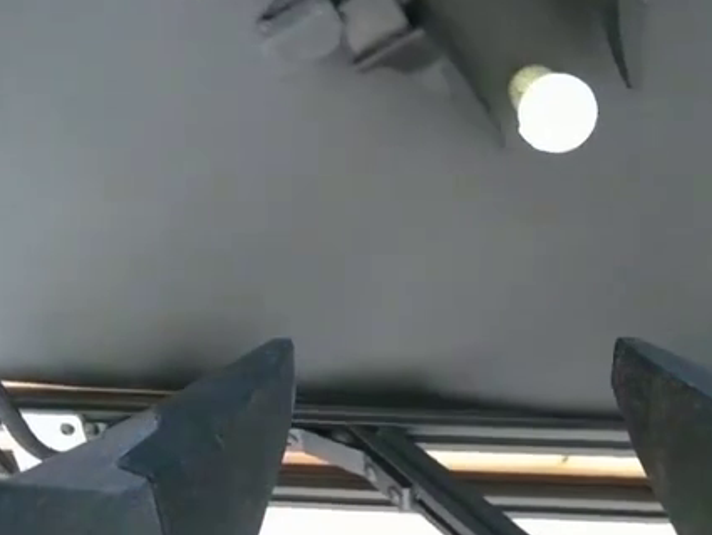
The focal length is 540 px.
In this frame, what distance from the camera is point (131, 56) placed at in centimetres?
25.4

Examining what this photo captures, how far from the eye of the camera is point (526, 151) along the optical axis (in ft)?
0.810

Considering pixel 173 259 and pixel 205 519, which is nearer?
pixel 205 519

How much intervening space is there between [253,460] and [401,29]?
0.537ft

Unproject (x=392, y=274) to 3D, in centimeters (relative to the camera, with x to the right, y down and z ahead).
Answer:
(2.0, 0.3, 28.2)

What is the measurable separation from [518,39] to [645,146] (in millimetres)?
77

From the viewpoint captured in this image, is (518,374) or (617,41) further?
(518,374)

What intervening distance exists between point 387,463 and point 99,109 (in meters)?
0.226

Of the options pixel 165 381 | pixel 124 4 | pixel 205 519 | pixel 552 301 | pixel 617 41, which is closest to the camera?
pixel 205 519

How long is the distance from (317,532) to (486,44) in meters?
0.307

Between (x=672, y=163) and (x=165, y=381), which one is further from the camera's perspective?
(x=165, y=381)

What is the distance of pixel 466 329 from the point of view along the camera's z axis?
291 millimetres

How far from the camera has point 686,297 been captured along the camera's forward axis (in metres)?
0.267

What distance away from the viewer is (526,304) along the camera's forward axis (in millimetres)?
280

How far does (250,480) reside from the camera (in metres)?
0.085

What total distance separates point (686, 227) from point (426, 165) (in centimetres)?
13.1

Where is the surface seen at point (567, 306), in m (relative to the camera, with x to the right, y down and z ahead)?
(0.111, 0.020, 0.277)

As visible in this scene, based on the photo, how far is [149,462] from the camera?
62 millimetres

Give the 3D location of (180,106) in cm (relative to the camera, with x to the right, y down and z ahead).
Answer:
(-8.1, -7.5, 26.0)

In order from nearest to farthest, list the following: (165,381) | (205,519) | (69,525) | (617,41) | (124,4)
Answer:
(69,525), (205,519), (617,41), (124,4), (165,381)

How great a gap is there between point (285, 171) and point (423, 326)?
0.108 metres

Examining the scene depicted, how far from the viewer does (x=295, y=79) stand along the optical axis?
24.7 centimetres

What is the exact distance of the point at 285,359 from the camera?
0.099m
